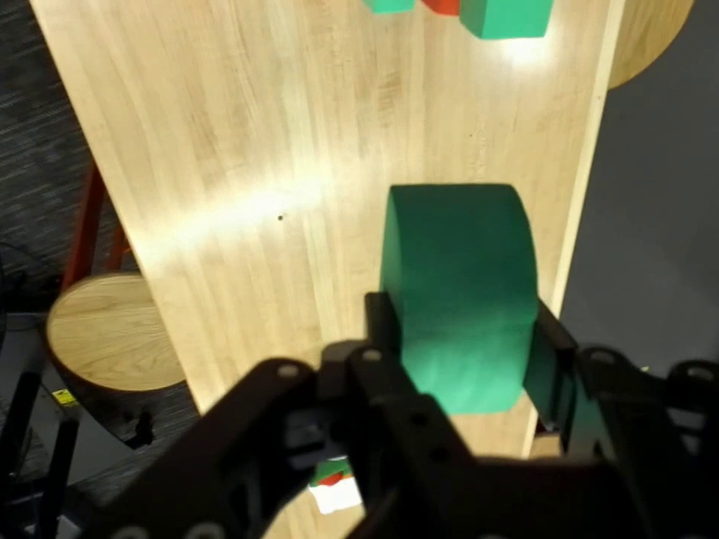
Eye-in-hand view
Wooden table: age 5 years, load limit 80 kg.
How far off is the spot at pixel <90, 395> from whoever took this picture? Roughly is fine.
The camera is 201 centimeters from the spot at pixel <90, 395>.
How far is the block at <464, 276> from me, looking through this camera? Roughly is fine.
About 14 centimeters from the camera.
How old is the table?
The table is 5 years old.
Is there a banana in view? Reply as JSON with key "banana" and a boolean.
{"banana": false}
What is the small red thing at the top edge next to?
Green blocks
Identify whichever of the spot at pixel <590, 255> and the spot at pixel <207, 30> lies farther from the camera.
I think the spot at pixel <590, 255>.
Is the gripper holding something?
Yes, it is.
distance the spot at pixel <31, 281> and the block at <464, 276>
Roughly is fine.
It's about 193 centimeters.
